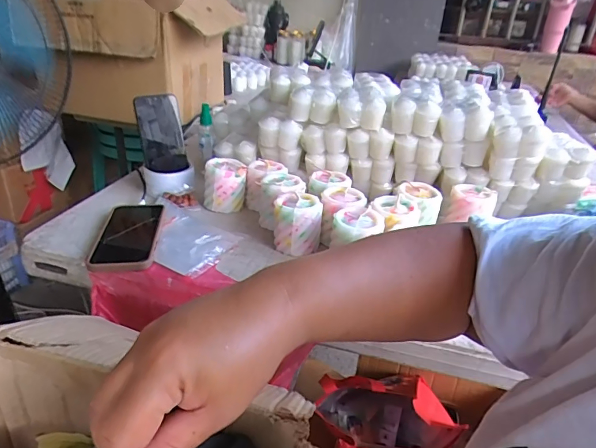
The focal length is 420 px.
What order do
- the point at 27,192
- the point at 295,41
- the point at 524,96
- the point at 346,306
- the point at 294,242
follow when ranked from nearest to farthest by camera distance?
the point at 346,306, the point at 294,242, the point at 524,96, the point at 27,192, the point at 295,41

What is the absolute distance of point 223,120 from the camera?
0.875 meters

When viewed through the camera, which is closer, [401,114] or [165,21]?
[401,114]

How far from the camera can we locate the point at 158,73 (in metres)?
1.020

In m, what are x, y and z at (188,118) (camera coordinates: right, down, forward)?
(-0.303, -0.292, 1.163)

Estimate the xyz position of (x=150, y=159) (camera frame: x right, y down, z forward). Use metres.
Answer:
(-0.265, -0.116, 0.750)

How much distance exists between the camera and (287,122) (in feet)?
2.292

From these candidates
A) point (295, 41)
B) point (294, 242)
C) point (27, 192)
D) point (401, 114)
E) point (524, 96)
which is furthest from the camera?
point (295, 41)

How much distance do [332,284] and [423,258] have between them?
8.0cm

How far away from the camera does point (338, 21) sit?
1.792m

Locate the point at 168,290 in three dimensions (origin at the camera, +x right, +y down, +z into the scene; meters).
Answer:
(-0.168, 0.085, 0.541)

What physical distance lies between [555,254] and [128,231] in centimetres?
51.7

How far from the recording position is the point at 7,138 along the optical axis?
4.610ft

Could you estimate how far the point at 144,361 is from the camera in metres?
0.198

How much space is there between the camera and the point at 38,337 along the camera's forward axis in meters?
0.383

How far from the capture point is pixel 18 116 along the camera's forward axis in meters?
1.388

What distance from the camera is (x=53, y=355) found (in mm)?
367

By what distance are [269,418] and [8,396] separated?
259mm

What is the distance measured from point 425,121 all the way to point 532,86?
60.51 inches

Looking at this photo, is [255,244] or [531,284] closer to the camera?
[531,284]

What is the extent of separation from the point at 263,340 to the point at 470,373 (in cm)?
34.7

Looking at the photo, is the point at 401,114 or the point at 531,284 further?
the point at 401,114

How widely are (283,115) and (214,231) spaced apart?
0.243 m
